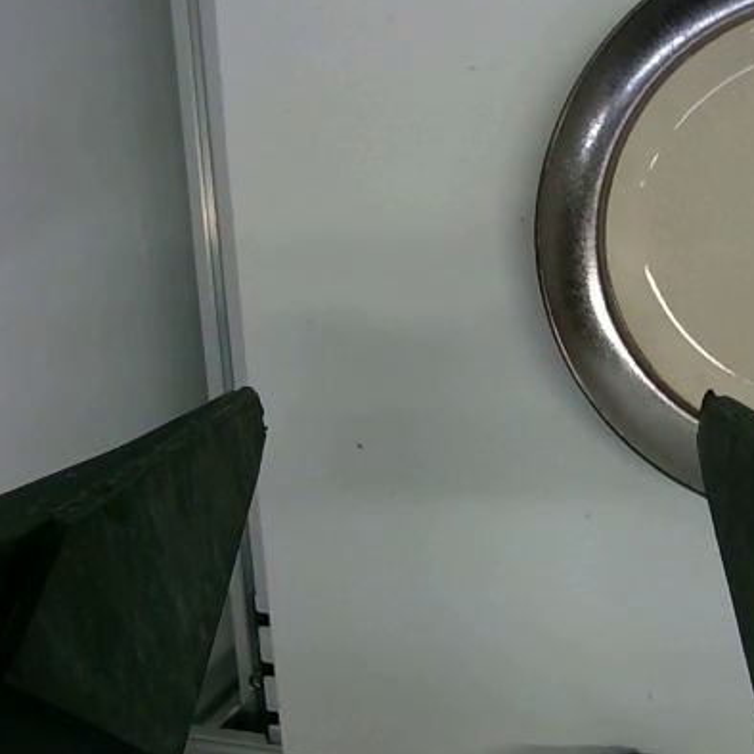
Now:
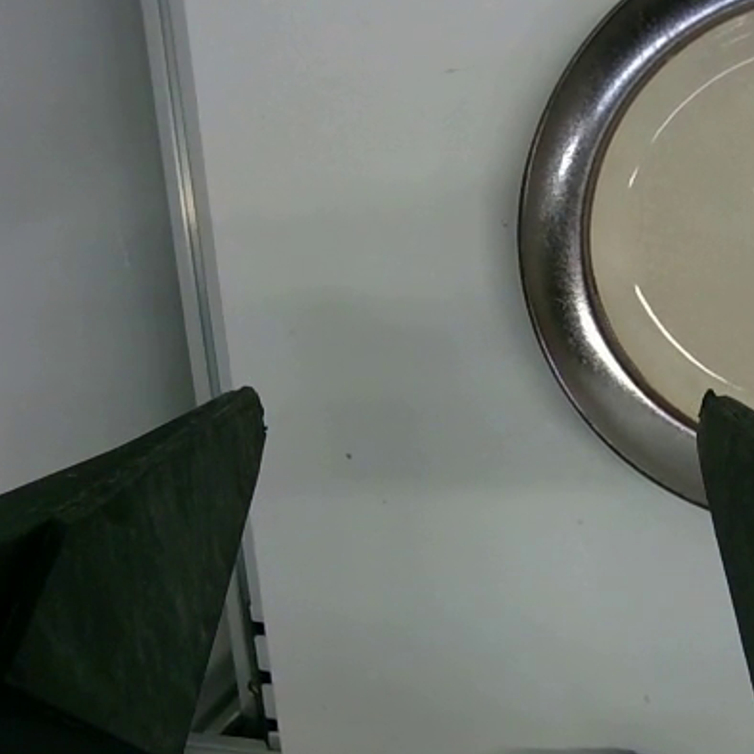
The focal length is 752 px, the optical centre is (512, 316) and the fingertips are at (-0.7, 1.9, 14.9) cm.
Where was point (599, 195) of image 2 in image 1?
[615, 189]
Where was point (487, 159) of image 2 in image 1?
[506, 155]
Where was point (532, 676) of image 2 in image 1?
[536, 671]
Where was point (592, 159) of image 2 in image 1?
[609, 154]
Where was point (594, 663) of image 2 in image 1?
[598, 658]
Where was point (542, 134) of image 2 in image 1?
[561, 130]
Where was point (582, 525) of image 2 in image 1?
[589, 518]
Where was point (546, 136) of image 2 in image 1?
[565, 132]
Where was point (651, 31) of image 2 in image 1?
[669, 31]
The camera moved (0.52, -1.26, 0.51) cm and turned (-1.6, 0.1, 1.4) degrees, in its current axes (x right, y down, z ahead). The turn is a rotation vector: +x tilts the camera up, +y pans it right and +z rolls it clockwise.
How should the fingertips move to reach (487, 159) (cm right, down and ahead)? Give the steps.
Match in image 1: (506, 155)
Lens distortion: small
With the camera's turn undone = (506, 155) rotated by (1.6, -0.1, -1.4) degrees = (500, 133)
Disparity in y = 133 − 159 = -26 px
Pixels from centre = 133 − 316 = -183 px
Depth = (focal length × move down − pixels from centre × move ahead) ÷ disparity = (752 × (-1.26) − (-183) × 0.51) ÷ (-26) = (-947.52 − (-93.33)) ÷ (-26) = -854.19 ÷ (-26) = 32.9 cm
Right of the camera = (x − centre x) × depth ÷ focal length = (487 − 512) × 32.9 ÷ 752 = -1.1 cm
Down from the camera = (y − centre y) × depth ÷ focal length = (159 − 316) × 32.9 ÷ 752 = -6.9 cm
From the fingertips = (right, down, depth) − fingertips = (-1.1, -6.9, 32.9) − (-0.7, 1.9, 14.9) = (-0.4, -8.8, 18.0) cm
Would closing now pinch that exact spot? no
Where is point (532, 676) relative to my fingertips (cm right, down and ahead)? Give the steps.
Match in image 1: (536, 671)
Lens distortion: small
With the camera's turn undone = (536, 671) rotated by (1.6, -0.1, -1.4) degrees = (543, 645)
Disparity in y = 645 − 676 = -31 px
Pixels from centre = 645 − 316 = 329 px
Depth = (focal length × move down − pixels from centre × move ahead) ÷ disparity = (752 × (-1.26) − 329 × 0.51) ÷ (-31) = (-947.52 − 167.79) ÷ (-31) = -1115.31 ÷ (-31) = 36.0 cm
Right of the camera = (x − centre x) × depth ÷ focal length = (532 − 512) × 36.0 ÷ 752 = 1.0 cm
Down from the camera = (y − centre y) × depth ÷ focal length = (676 − 316) × 36.0 ÷ 752 = 17.2 cm
From the fingertips = (right, down, depth) − fingertips = (1.0, 17.2, 36.0) − (-0.7, 1.9, 14.9) = (1.7, 15.3, 21.1) cm
Would closing now pinch that exact spot? no
